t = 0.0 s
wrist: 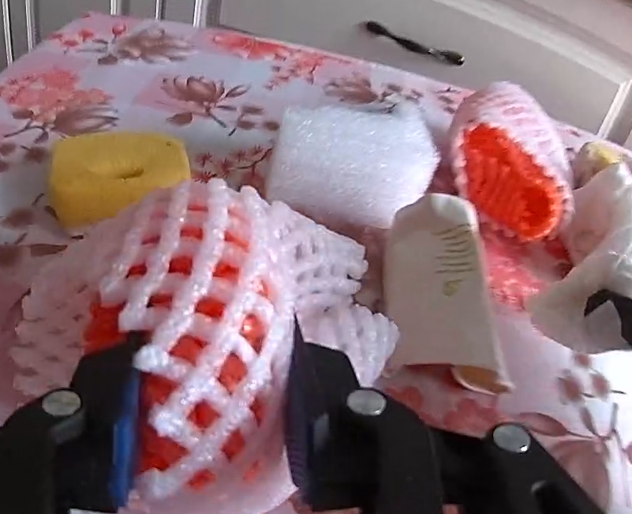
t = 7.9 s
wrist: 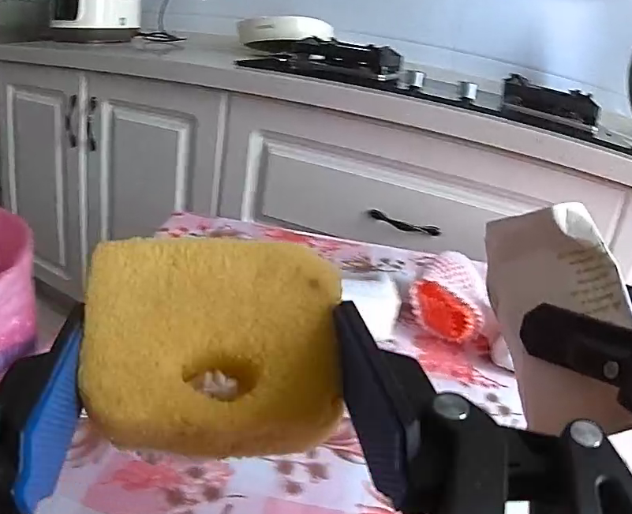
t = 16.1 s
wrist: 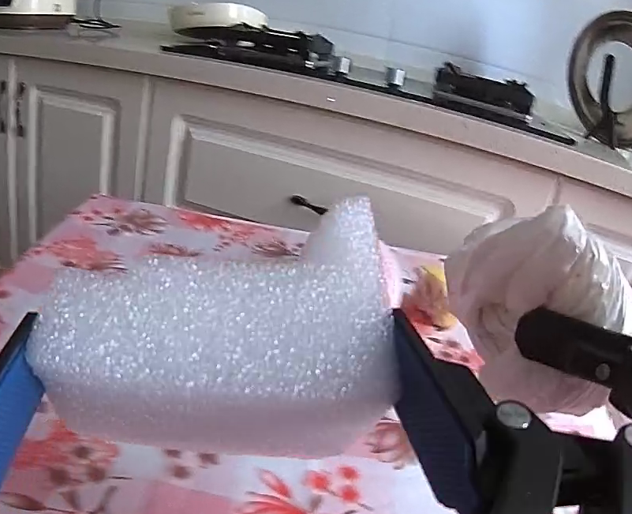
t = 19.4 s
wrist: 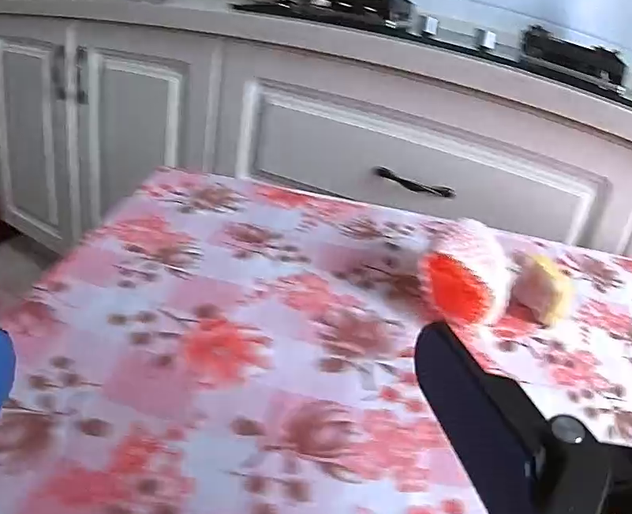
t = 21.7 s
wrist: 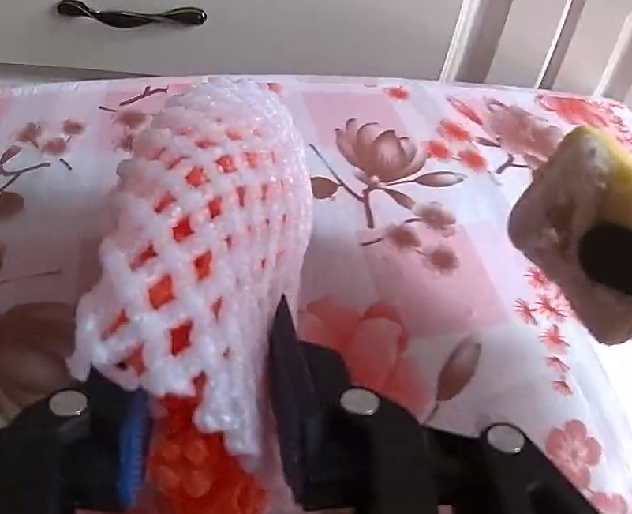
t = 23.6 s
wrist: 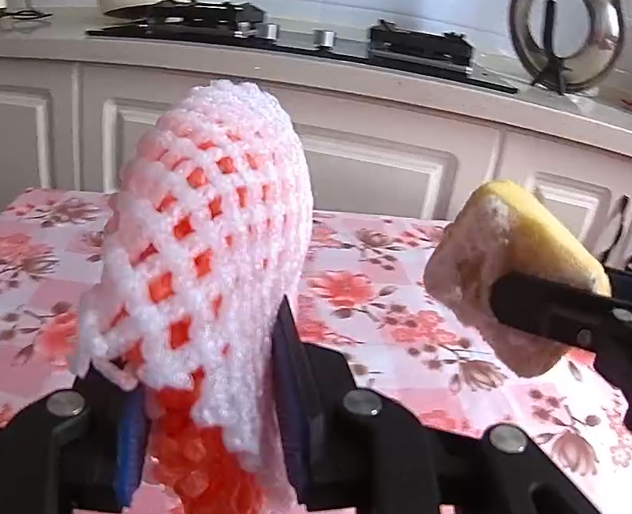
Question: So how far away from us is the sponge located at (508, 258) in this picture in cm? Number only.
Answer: 17.8

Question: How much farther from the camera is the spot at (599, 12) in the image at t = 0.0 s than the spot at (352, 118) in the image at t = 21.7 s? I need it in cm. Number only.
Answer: 17.3

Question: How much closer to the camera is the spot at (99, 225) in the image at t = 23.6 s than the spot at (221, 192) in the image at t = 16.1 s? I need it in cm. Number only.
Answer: 30.6

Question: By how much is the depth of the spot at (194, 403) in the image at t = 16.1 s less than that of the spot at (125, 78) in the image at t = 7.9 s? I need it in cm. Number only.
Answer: 82.0

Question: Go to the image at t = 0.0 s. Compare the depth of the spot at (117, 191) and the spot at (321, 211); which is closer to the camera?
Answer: spot at (117, 191)

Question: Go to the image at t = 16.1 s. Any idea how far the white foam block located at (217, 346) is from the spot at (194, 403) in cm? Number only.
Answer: 1.4

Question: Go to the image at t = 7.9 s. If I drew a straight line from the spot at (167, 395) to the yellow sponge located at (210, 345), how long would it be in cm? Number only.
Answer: 1.6

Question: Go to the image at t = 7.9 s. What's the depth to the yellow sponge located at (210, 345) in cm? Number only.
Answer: 10.6

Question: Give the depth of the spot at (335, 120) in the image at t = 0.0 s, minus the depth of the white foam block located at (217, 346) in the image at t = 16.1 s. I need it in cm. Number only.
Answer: 13.5

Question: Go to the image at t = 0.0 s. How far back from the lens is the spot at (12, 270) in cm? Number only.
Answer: 18.9

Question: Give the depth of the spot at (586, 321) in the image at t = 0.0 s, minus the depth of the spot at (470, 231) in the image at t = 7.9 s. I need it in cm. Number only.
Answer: -61.3

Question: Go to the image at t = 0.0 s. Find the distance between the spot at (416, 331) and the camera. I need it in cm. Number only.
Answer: 19.3

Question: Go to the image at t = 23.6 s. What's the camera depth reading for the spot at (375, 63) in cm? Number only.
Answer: 74.5

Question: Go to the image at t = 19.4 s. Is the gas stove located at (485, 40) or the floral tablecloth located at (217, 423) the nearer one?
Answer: floral tablecloth

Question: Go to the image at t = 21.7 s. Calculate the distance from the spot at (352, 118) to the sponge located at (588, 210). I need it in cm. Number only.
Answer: 16.3

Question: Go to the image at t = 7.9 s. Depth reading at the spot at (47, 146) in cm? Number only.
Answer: 108.1

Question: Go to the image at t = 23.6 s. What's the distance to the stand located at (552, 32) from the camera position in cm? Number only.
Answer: 83.0

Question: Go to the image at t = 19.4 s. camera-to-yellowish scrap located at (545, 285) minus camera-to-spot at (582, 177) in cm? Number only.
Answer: -19.7

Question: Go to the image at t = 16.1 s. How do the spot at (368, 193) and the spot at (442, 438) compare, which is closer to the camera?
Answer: spot at (442, 438)

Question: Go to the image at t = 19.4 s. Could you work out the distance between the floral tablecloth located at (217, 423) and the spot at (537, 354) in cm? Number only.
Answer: 29.4

